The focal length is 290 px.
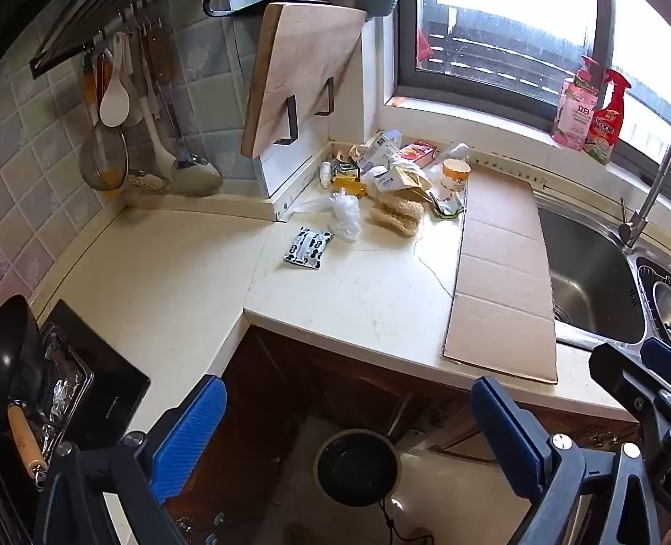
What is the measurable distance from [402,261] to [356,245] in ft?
0.254

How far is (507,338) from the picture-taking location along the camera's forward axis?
31.8 cm

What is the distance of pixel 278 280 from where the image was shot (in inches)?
16.43

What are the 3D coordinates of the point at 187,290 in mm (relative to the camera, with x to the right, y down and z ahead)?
(-235, 25, 422)

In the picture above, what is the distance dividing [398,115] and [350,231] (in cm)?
39.0

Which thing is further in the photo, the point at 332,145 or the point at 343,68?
the point at 332,145

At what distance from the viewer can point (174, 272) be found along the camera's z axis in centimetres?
45.1

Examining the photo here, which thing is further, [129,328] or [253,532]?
[253,532]

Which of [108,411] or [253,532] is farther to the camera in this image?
[253,532]

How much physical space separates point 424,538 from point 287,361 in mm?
796

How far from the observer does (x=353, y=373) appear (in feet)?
1.446

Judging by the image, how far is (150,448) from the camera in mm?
60

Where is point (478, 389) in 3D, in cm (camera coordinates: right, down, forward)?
(5.4, 4.3, 9.5)

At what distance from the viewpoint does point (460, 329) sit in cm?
33.4

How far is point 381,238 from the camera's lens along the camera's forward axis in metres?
0.462

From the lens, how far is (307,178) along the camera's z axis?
0.575 meters

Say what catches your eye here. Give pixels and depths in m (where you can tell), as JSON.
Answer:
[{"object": "black-and-white packet", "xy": [309, 248], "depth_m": 0.438}, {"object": "flat cardboard sheet", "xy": [503, 278], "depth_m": 0.383}, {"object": "wok", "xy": [1, 363]}, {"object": "paper cup", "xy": [454, 174], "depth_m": 0.520}, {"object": "round black bin", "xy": [357, 467], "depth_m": 0.811}, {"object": "crumpled clear bag", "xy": [347, 214]}]

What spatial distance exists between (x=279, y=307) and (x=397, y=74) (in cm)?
70.0
